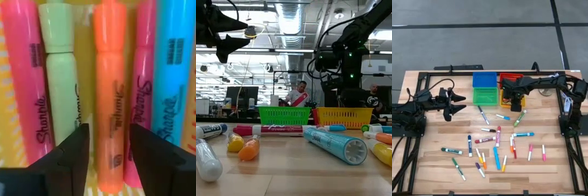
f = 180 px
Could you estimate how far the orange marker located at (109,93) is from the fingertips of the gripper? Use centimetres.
Approximately 2.6 cm.
